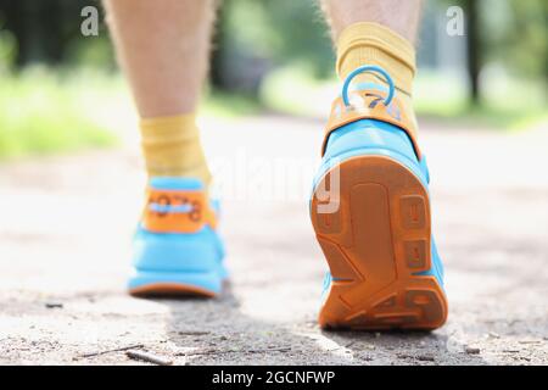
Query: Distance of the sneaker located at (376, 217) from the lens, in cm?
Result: 97.1
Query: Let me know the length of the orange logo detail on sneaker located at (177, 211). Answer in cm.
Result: 6.5
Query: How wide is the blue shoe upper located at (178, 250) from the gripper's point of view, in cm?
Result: 10.0
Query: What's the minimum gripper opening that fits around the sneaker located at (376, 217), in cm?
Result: 8.4
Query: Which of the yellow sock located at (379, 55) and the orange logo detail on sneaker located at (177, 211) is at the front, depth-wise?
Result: yellow sock
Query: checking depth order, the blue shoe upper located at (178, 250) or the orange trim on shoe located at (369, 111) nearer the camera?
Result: orange trim on shoe
